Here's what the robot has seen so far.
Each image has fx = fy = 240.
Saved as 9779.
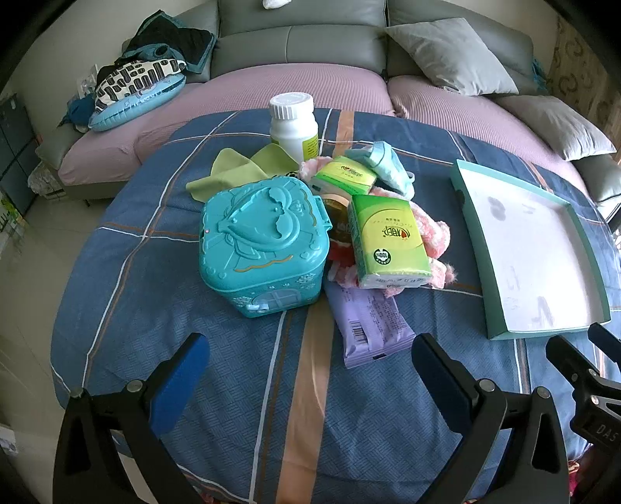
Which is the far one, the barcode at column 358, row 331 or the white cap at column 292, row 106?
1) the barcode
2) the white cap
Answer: 2
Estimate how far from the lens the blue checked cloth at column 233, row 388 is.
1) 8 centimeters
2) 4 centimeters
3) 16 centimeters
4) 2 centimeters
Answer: 3
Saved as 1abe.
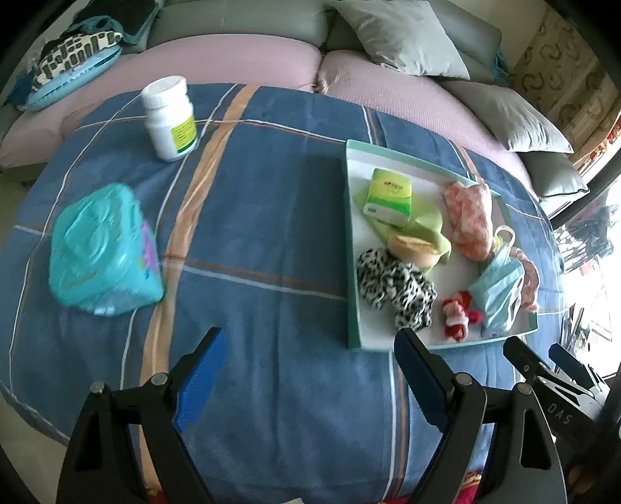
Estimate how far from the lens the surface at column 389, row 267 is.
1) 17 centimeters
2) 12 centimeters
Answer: 1
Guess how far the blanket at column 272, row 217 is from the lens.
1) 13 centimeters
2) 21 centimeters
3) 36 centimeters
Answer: 2
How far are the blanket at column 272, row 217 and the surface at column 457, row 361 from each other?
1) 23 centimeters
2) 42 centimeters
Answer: 1
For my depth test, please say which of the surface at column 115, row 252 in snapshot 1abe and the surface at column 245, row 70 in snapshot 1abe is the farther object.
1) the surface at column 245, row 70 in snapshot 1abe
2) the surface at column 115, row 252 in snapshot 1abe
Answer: 1
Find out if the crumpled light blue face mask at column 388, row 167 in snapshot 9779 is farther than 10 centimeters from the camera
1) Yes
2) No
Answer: 1
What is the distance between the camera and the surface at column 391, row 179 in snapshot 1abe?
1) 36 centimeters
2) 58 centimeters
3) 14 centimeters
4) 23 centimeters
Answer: 4
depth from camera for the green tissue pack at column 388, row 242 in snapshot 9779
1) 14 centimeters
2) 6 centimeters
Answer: 1
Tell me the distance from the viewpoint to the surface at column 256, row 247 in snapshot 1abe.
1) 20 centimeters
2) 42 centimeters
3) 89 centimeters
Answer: 1
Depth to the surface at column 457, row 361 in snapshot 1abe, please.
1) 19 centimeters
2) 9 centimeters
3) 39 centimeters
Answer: 1
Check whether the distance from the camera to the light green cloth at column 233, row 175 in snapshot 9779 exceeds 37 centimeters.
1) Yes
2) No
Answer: 2
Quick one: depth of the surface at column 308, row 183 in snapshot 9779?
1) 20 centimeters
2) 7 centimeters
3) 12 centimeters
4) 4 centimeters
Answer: 1
